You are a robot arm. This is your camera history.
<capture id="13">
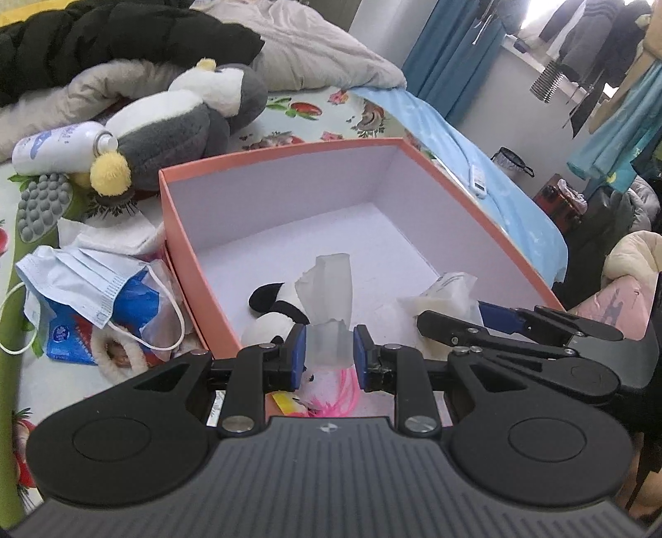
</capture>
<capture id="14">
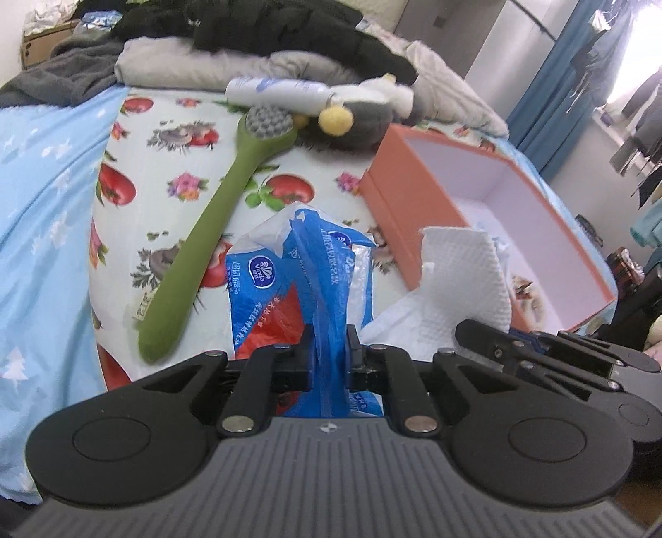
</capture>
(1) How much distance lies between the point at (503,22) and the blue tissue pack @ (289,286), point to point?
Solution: 2.326 metres
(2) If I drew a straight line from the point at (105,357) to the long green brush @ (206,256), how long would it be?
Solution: 0.150 metres
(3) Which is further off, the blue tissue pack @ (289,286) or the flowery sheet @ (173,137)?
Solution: The flowery sheet
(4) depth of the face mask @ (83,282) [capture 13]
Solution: 0.187 metres
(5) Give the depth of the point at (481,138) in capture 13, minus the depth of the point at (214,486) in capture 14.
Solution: 2.055 metres
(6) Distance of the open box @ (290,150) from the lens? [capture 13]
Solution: 0.291 metres
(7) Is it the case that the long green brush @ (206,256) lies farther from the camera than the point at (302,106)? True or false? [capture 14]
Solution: False
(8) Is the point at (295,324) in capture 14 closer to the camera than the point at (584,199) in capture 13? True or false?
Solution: True
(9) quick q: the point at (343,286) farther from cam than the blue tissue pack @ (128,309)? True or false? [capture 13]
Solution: False
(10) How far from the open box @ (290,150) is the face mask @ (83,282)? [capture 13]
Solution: 0.225 metres
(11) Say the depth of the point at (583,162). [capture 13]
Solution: 0.899 metres
